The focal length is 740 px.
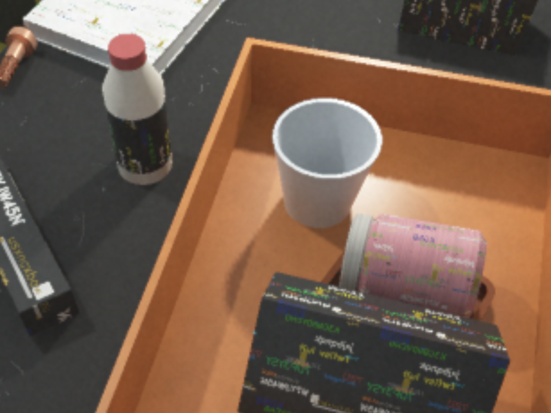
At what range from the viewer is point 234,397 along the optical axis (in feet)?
1.829

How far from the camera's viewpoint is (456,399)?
18.80 inches

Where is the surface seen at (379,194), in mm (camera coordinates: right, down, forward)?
(94, -10, 689)

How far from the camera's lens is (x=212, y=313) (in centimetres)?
60.3

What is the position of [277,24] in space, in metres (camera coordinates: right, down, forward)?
(0.001, -0.196, 0.837)

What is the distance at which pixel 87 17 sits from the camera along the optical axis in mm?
798

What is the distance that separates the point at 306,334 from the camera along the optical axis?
0.484 m

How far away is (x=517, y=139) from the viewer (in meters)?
0.715

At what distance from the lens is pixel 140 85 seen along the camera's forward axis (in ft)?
1.998

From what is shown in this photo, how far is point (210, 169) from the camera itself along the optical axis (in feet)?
2.089

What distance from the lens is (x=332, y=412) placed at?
492 millimetres

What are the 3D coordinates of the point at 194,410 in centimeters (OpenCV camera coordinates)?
(-6.1, 15.4, 54.9)
